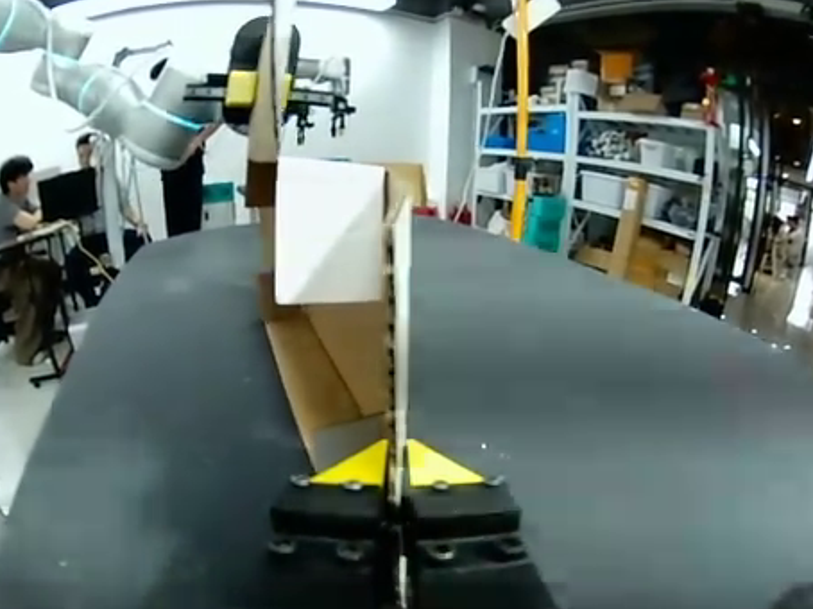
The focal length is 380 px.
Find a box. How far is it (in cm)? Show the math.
Location: (328, 240)
Endpoints: (331, 162), (331, 303)
Size in the image = 303 - 162 = 141 px
True size ≈ 4.5 cm
Depth = focal length × true size / size in the image = 380 × 4.5 / 141 = 12.1 cm
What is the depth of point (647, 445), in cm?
17.9
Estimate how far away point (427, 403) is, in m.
0.227
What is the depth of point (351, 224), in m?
0.118
